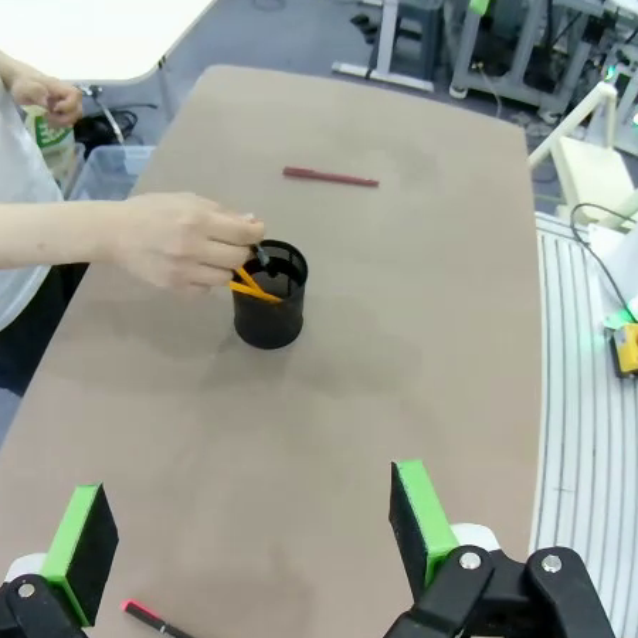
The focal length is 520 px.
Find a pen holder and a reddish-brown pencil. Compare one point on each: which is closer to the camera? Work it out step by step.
Pen holder: pixel (264, 323), depth ≈ 55.1 cm
Reddish-brown pencil: pixel (292, 172), depth ≈ 72.9 cm
Depths: 55.1 < 72.9
Closer: pen holder
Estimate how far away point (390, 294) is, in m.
0.63
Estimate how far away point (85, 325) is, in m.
0.62
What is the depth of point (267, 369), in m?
0.58
